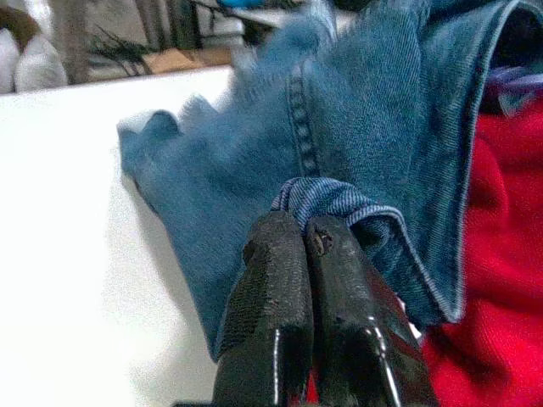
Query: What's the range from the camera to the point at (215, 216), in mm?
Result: 169 millimeters
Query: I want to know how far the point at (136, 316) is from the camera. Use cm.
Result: 19 centimeters
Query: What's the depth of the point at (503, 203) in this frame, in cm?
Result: 13 centimeters
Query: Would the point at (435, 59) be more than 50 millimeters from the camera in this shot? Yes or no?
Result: yes
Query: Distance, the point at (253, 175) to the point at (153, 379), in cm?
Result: 10 centimeters
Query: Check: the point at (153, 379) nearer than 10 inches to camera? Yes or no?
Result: yes
